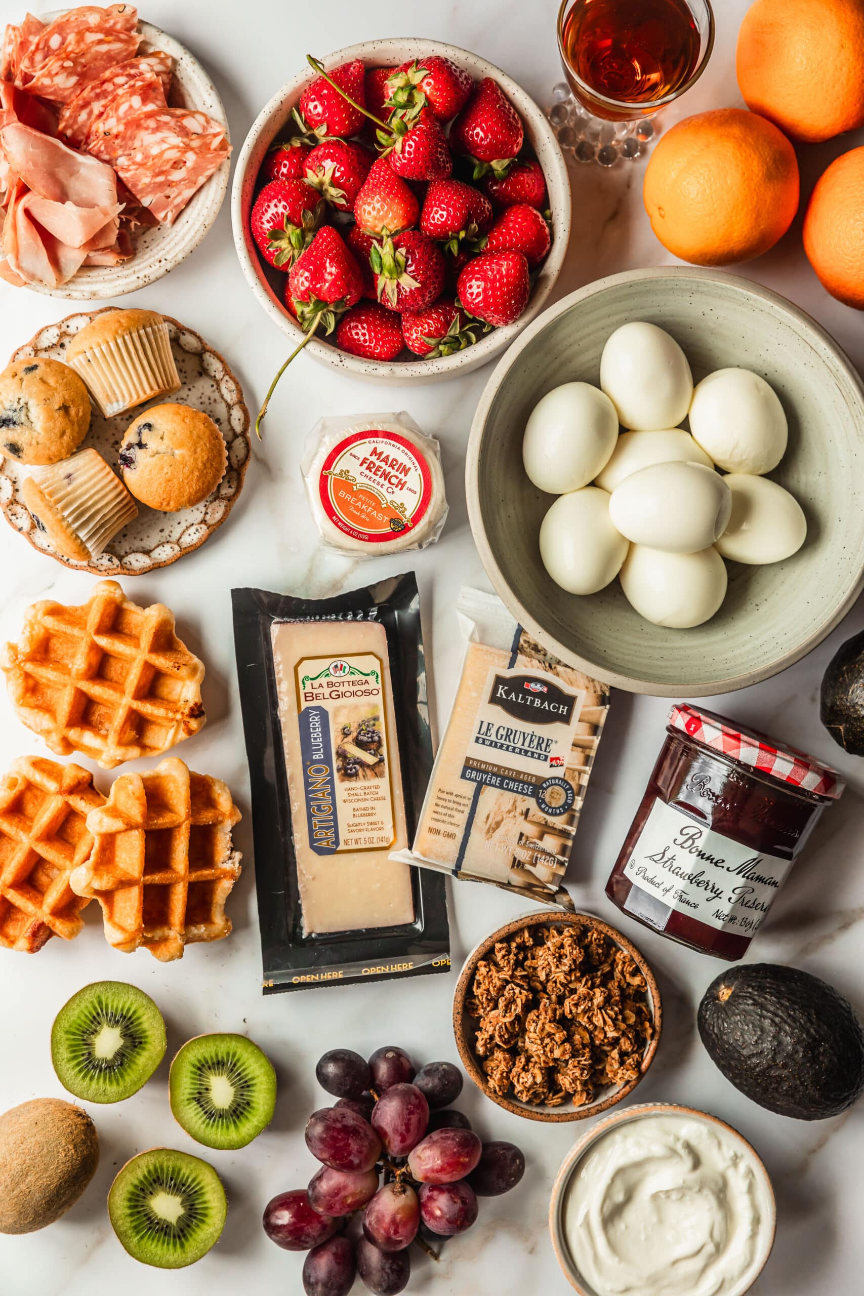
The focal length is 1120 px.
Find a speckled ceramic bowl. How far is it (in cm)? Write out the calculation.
Position in the image: (277, 127)
Endpoints: (241, 153), (560, 270)
Apparent span = sqrt((560 - 241)^2 + (270 - 153)^2) = 340 px
Actual span: about 14.8 cm
Distance = focal length * actual span / apparent span = 1120 * 14.8 / 340 = 48.8 cm
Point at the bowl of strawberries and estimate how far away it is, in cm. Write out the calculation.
Position in the image: (401, 209)
Endpoints: (369, 43), (434, 380)
Apparent span = sqrt((434 - 369)^2 + (380 - 43)^2) = 343 px
Actual span: about 14.9 cm
Distance = focal length * actual span / apparent span = 1120 * 14.9 / 343 = 48.7 cm
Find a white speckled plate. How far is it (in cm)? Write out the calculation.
Position in the image: (191, 216)
Endpoints: (131, 292), (196, 58)
Apparent span = sqrt((196 - 131)^2 + (292 - 58)^2) = 243 px
Actual span: about 11.4 cm
Distance = focal length * actual span / apparent span = 1120 * 11.4 / 243 = 52.5 cm
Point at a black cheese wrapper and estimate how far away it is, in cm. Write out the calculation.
Position in the image: (274, 799)
Endpoints: (324, 600), (343, 981)
Apparent span = sqrt((343 - 324)^2 + (981 - 600)^2) = 381 px
Actual span: about 18.8 cm
Distance = focal length * actual span / apparent span = 1120 * 18.8 / 381 = 55.3 cm
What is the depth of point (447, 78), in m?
0.47
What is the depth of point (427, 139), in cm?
46.3
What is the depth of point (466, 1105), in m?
0.56
